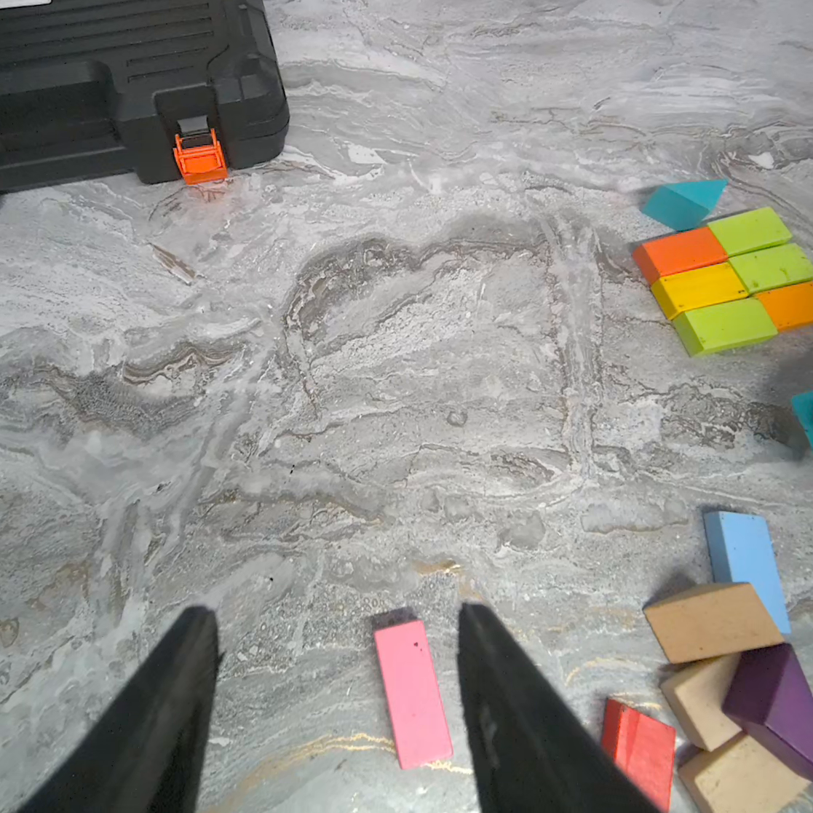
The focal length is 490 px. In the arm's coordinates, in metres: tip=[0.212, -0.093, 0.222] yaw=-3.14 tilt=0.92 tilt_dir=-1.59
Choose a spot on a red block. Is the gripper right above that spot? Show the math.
Red block: pixel (637, 740)
Where the gripper would land: (330, 619)
Gap right in the picture ~ 0.162 m
Gap up in the picture ~ -0.053 m
Picture right, in the arm's axes = (cos(yaw), sin(yaw)) = (cos(-3.14), sin(-3.14)) = (-1.000, -0.002)
Picture up, in the arm's axes = (-sin(yaw), cos(yaw)) = (0.002, -1.000)
Move = gap right * picture right + gap up * picture up = 0.162 * (-1.000, -0.002) + (-0.053) * (0.002, -1.000) = (-0.162, 0.053) m
New position = tip + move = (0.212, -0.093) + (-0.162, 0.053) = (0.050, -0.040) m
Distance to move = sqrt((-0.162)**2 + 0.053**2) = 0.170 m
Lined up (within 0.02 m)? 0.170 >= 0.02, so no
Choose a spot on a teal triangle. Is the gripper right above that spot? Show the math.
Teal triangle: pixel (701, 191)
Where the gripper would land: (330, 619)
Gap right in the picture ~ 0.293 m
Gap up in the picture ~ 0.285 m
Picture right, in the arm's axes = (cos(yaw), sin(yaw)) = (cos(-3.14), sin(-3.14)) = (-1.000, -0.002)
Picture up, in the arm's axes = (-sin(yaw), cos(yaw)) = (0.002, -1.000)
Move = gap right * picture right + gap up * picture up = 0.293 * (-1.000, -0.002) + 0.285 * (0.002, -1.000) = (-0.292, -0.286) m
New position = tip + move = (0.212, -0.093) + (-0.292, -0.286) = (-0.080, -0.379) m
Distance to move = sqrt((-0.292)**2 + (-0.286)**2) = 0.409 m
Lined up (within 0.02 m)? 0.409 >= 0.02, so no
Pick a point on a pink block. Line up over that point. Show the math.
Pink block: pixel (405, 656)
Where the gripper would land: (330, 619)
Gap right in the picture ~ 0.041 m
Gap up in the picture ~ -0.017 m
Picture right, in the arm's axes = (cos(yaw), sin(yaw)) = (cos(-3.14), sin(-3.14)) = (-1.000, -0.002)
Picture up, in the arm's axes = (-sin(yaw), cos(yaw)) = (0.002, -1.000)
Move = gap right * picture right + gap up * picture up = 0.041 * (-1.000, -0.002) + (-0.017) * (0.002, -1.000) = (-0.041, 0.017) m
New position = tip + move = (0.212, -0.093) + (-0.041, 0.017) = (0.171, -0.076) m
Distance to move = sqrt((-0.041)**2 + 0.017**2) = 0.044 m
Lined up already (within 0.02 m)? 0.044 >= 0.02, so no
